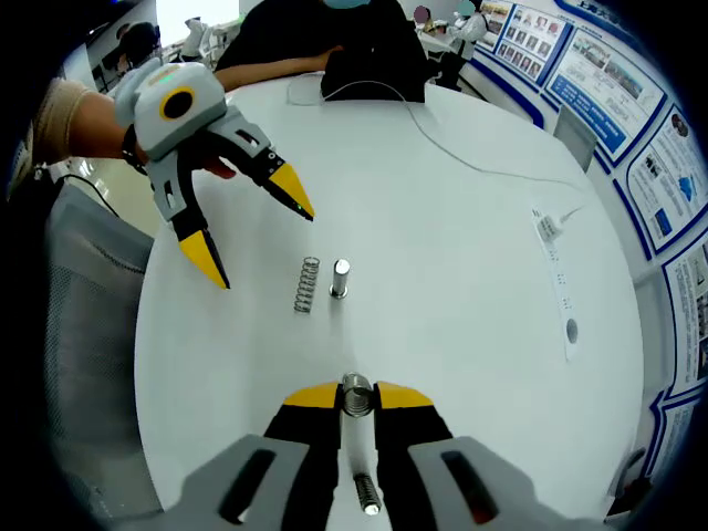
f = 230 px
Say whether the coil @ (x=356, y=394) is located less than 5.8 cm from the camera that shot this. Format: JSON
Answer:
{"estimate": false}
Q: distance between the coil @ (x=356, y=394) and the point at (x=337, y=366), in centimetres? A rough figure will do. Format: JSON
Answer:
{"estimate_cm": 9}
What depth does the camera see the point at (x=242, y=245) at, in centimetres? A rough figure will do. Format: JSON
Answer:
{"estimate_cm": 23}
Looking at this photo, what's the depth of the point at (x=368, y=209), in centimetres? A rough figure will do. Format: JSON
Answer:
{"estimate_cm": 27}
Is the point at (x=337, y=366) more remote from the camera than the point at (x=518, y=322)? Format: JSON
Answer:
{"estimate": false}
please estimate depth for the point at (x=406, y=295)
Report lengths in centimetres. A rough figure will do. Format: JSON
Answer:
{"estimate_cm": 23}
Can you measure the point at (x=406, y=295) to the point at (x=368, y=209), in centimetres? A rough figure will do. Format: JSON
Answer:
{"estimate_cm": 11}
